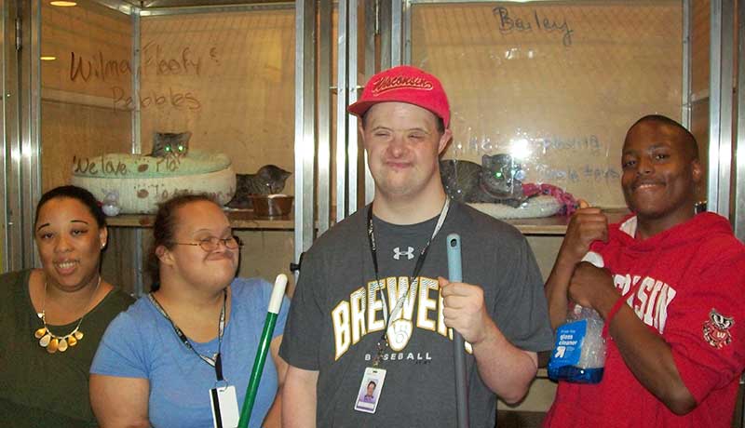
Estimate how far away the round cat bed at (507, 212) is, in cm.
271.3
